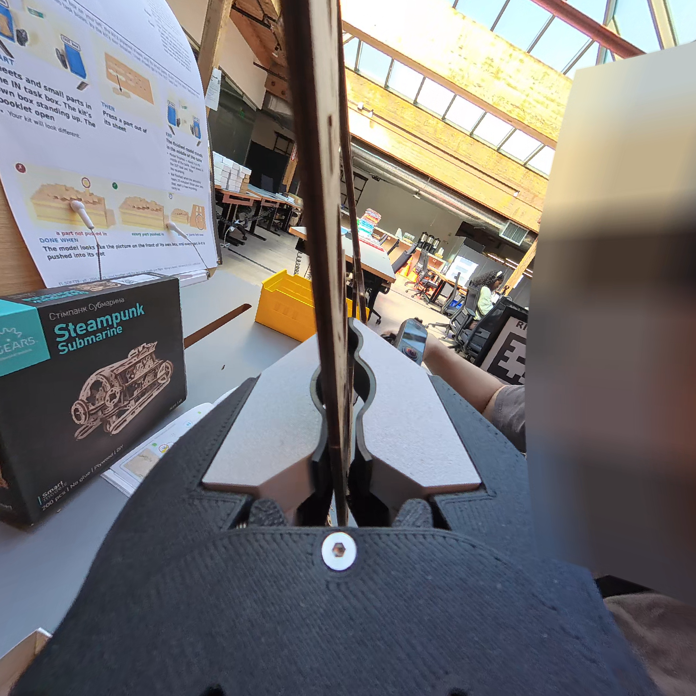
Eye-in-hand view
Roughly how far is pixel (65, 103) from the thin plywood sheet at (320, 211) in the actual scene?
roughly 368 millimetres
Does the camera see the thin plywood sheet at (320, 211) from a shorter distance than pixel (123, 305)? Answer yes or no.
yes
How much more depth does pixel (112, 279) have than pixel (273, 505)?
roughly 225 millimetres
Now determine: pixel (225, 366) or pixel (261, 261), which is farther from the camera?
pixel (261, 261)
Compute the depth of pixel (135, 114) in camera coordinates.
roughly 322 millimetres
